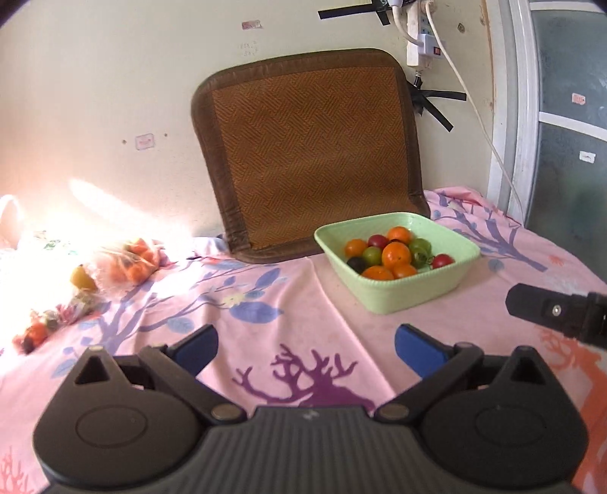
[request] Measure the straight-line distance from point column 173, row 305 to point column 386, row 61. Report lengths in centimeters.
[reply] 52.7 centimeters.
[request] At what distance from the camera does point column 331, row 230 appear (centimeters)?
[reply] 39.9 centimeters.
[request] How much more remote from the camera is point column 156, row 263 than point column 173, row 305 (centimeters)?
[reply] 9.9 centimeters.
[request] Which has the larger distance to the camera, point column 90, row 323 or point column 386, row 61?
[reply] Point column 386, row 61.
[request] Estimate the distance from the camera to point column 313, row 345. Report lengths in centimeters.
[reply] 26.8 centimeters.
[request] Checking: how far is point column 411, row 295 from my camera right now (centimeters)?
[reply] 28.3 centimeters.
[request] From point column 411, row 295, how far is point column 156, row 263 (centimeters)?
[reply] 40.6 centimeters.
